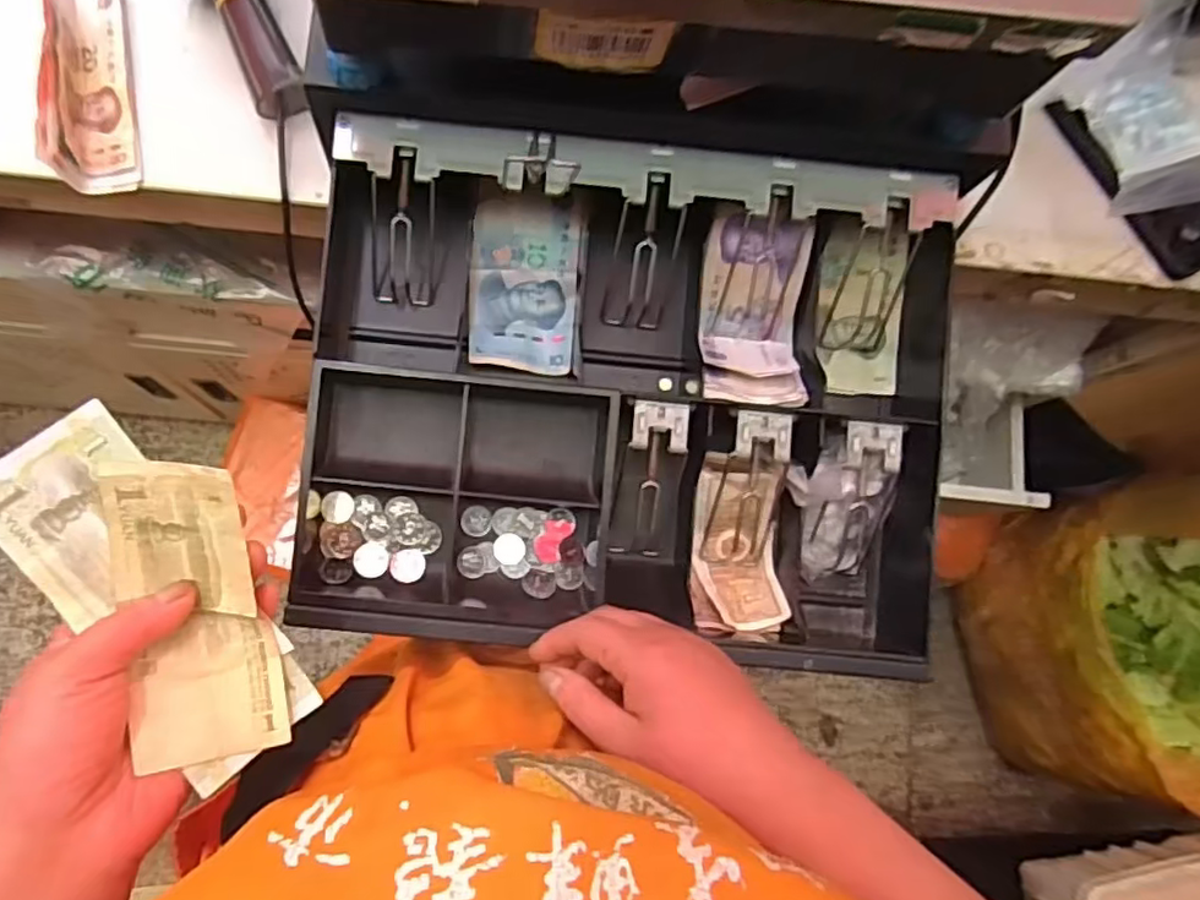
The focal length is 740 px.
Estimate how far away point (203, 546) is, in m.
0.285
